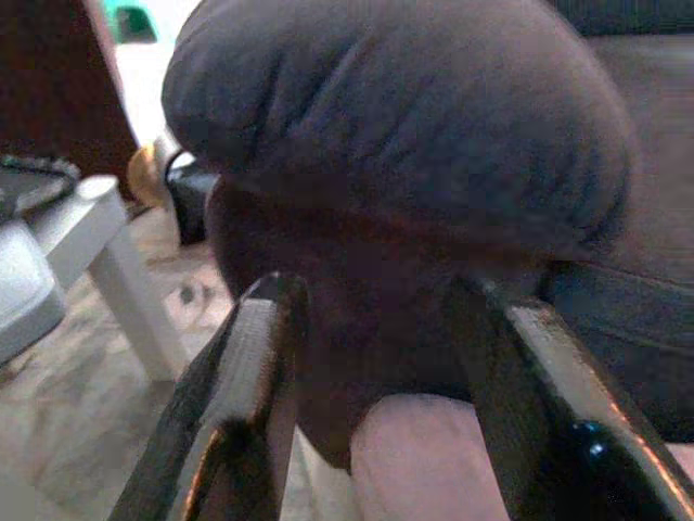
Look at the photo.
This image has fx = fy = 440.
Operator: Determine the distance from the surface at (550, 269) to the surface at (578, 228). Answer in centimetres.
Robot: ~7.1 centimeters
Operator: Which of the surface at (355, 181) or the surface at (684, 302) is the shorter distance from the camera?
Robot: the surface at (355, 181)
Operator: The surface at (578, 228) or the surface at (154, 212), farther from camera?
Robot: the surface at (154, 212)
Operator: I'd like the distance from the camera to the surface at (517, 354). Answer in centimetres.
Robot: ~6.8 centimeters
